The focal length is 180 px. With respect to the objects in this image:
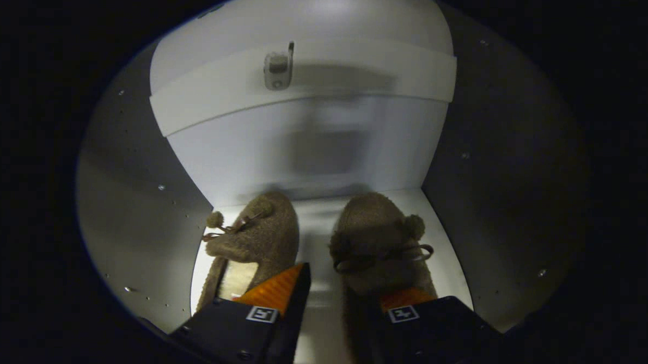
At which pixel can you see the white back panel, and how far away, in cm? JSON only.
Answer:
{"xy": [310, 148], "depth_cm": 18.7}

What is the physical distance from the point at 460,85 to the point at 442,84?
2.1 cm

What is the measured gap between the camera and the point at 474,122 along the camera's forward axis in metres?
0.111

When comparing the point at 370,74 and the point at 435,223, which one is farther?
the point at 435,223

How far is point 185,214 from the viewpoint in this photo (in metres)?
0.186

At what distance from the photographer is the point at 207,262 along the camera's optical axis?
176mm

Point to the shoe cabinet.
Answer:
[147,218]

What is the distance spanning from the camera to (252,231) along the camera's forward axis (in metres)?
0.143

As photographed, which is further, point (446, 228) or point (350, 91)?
point (446, 228)

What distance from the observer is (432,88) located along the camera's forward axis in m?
0.129

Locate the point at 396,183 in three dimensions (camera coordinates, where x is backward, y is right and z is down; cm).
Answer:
(-23.2, 10.0, 0.2)

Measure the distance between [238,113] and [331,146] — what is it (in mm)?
104

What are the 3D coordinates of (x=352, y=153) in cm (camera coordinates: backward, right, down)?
(-19.3, 3.1, -3.6)

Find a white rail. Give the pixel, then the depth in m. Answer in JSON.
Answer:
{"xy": [365, 72], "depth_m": 0.123}

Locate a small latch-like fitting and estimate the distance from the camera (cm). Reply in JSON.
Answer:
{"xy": [277, 69], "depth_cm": 11.8}

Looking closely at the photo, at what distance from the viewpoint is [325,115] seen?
15.7 cm

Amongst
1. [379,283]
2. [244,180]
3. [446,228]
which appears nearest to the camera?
[379,283]

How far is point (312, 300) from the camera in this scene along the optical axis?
0.453ft

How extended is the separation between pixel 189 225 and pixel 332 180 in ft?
0.696

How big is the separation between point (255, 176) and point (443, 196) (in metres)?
0.235

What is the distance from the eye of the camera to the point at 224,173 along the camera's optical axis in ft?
0.674
